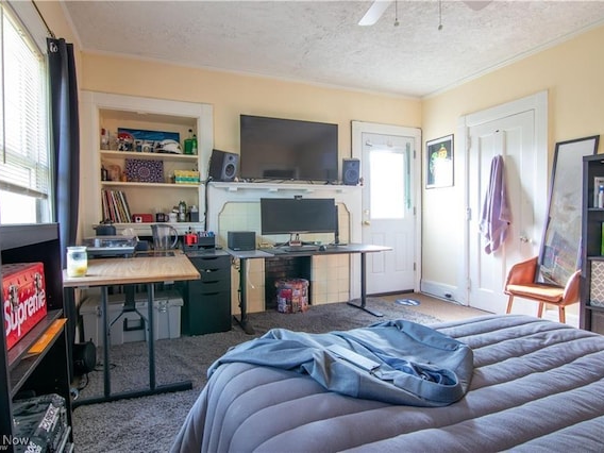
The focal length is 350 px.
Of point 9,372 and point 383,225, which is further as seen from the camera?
point 383,225

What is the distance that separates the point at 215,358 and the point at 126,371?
59 centimetres

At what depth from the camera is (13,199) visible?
6.49 ft

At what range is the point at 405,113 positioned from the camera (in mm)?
4593

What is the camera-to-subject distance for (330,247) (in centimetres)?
371

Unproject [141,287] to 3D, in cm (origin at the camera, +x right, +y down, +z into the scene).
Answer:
(-155, 59, 346)

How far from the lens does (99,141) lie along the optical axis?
335 centimetres

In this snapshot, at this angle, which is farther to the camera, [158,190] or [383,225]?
[383,225]

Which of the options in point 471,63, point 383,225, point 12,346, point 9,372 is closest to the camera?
point 9,372

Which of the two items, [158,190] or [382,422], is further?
[158,190]

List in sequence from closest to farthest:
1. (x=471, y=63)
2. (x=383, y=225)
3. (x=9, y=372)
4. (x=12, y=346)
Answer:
(x=9, y=372) → (x=12, y=346) → (x=471, y=63) → (x=383, y=225)

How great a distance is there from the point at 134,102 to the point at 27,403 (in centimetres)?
286

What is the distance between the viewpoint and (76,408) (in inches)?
77.4

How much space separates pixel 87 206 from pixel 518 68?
4317 mm

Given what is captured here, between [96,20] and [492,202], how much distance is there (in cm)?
388

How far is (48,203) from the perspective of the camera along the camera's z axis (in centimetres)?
243

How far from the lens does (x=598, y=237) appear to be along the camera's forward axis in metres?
2.58

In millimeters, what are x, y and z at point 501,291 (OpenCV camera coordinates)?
(2090, 685, 3653)

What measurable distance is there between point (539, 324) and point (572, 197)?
78.8 inches

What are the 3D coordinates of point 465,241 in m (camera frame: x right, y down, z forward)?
(1.88, 0.18, 4.01)

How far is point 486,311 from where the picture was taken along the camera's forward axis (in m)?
3.80

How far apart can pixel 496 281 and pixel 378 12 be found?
293 centimetres

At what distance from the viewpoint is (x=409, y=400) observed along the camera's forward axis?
915 mm
